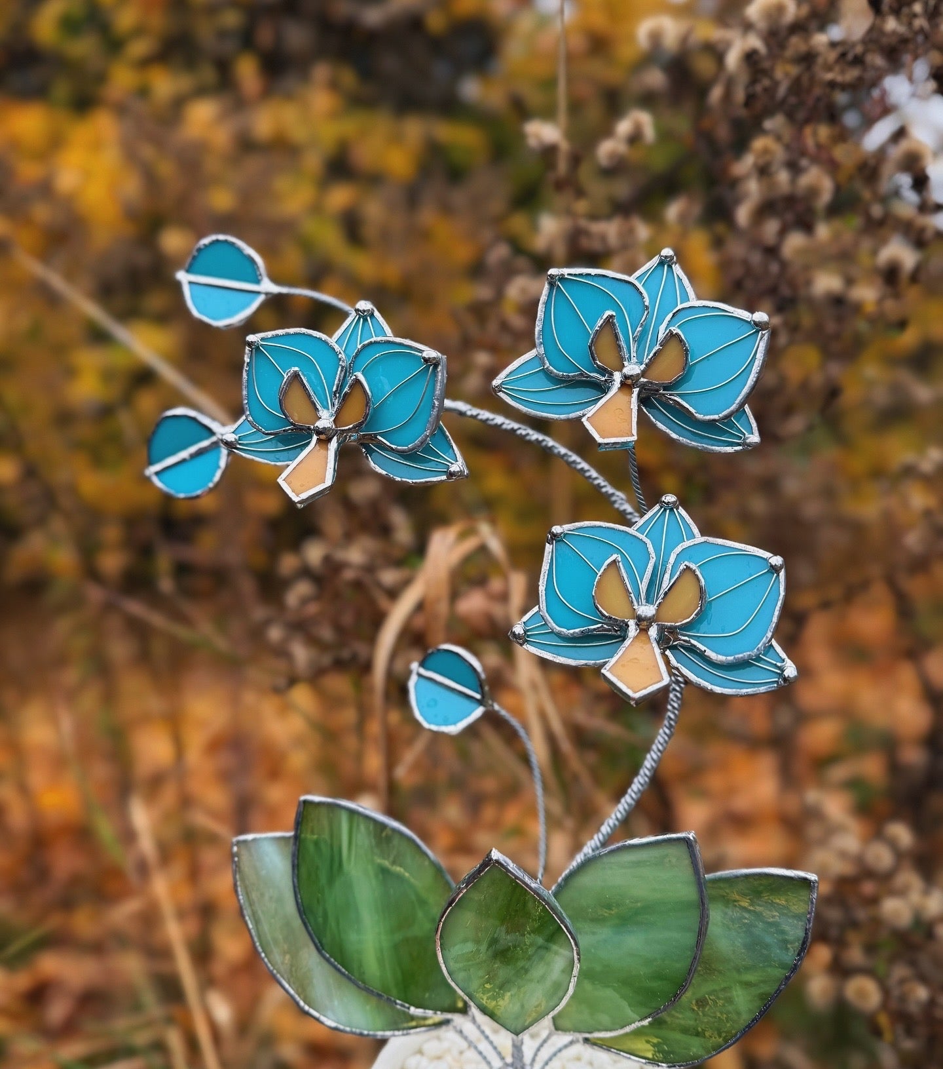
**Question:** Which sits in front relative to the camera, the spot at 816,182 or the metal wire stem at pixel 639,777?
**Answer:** metal wire stem at pixel 639,777

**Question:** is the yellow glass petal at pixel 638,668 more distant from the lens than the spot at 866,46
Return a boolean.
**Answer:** false

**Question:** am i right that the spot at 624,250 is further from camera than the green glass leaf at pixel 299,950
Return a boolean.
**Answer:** true

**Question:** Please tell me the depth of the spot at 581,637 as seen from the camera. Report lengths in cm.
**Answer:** 51.4

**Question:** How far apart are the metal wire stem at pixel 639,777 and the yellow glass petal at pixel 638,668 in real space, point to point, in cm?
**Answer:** 6.2

